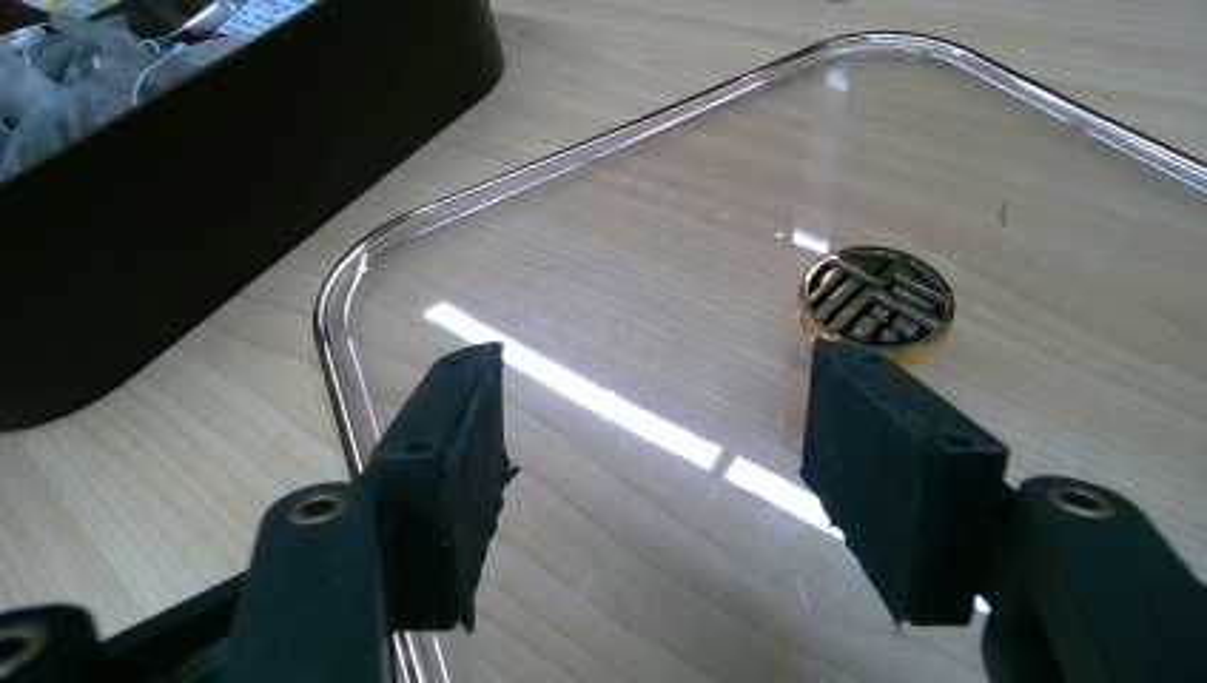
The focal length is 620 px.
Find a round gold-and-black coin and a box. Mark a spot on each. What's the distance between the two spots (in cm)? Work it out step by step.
Round gold-and-black coin: at (878, 300), depth ~ 13.8 cm
Box: at (152, 217), depth ~ 18.1 cm
Gap across the image ~ 19.6 cm
Depth gap = 18.1 - 13.8 = 4.3 cm
Total distance = sqrt(gap across the image**2 + depth gap**2) = sqrt(19.6**2 + 4.3**2) = 20.1 cm
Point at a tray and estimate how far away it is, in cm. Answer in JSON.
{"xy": [622, 260], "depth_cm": 19.8}
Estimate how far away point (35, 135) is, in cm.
18.9
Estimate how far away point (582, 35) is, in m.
0.294
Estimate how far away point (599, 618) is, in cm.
13.2
